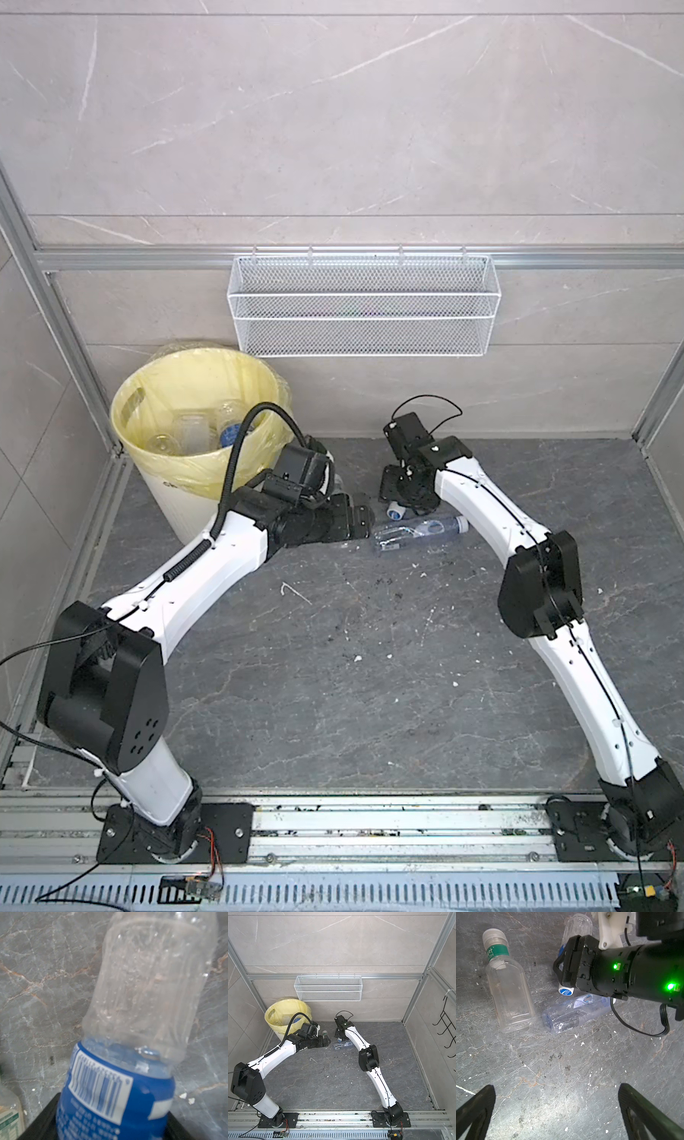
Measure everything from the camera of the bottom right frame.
### The surface at [638, 1025] is how far from the camera, in millimetres? Just the number.
420

### The dark marbled floor near [553, 1070] is how far from the camera, in millimetres? Just the number.
270

### The surface at [475, 958] is how far from the camera, in millimetres? Just the number.
213

### The surface at [494, 1033] is how far from the camera, in millimetres? Just the number.
220

### The surface at [533, 1032] is how far from the camera, in millimetres? Just the number.
256

